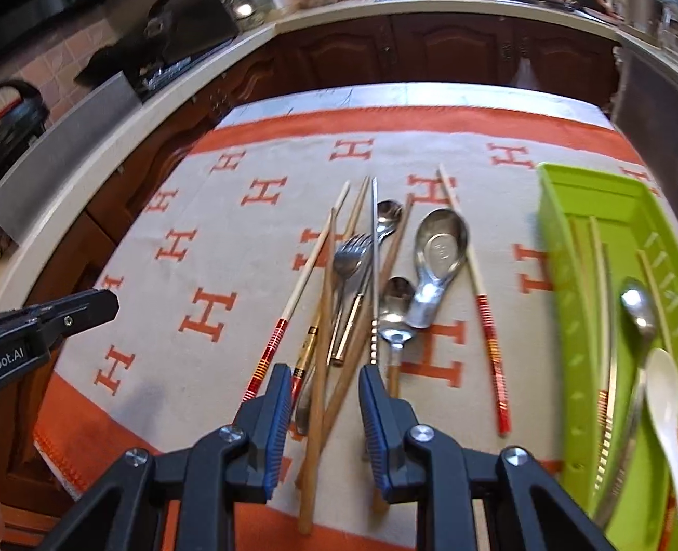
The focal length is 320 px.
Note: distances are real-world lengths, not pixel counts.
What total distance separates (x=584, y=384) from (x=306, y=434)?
0.533 feet

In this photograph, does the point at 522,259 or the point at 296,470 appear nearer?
the point at 296,470

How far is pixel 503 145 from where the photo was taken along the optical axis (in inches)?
11.62

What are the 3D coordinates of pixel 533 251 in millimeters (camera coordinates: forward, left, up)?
(212, -151, 20)

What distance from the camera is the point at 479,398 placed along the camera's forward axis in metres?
0.16

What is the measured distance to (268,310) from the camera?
0.770 ft

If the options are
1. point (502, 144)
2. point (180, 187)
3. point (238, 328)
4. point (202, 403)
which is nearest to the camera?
point (202, 403)

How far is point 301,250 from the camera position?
26.3cm

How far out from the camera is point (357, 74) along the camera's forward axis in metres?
0.87

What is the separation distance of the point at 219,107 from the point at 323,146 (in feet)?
1.43

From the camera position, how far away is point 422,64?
2.593ft

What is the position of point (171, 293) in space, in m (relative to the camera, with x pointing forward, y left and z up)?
(0.272, 0.159, -0.016)

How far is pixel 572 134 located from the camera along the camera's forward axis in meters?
0.29

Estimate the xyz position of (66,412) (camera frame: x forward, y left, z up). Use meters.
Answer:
(0.213, 0.281, -0.139)

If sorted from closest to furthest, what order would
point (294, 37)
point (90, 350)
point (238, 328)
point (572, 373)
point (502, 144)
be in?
1. point (572, 373)
2. point (238, 328)
3. point (90, 350)
4. point (502, 144)
5. point (294, 37)

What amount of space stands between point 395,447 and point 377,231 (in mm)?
195

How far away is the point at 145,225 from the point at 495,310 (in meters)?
0.41

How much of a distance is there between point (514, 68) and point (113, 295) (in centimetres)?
108.0

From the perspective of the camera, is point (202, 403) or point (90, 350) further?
point (90, 350)

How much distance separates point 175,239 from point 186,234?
1.6 cm

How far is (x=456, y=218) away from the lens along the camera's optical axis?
9.04 inches

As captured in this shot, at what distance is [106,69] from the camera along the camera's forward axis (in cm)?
49.1

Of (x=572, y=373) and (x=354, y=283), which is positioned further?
(x=354, y=283)
